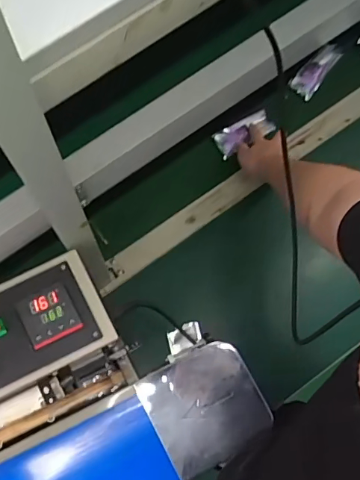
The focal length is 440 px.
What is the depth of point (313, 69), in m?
0.910
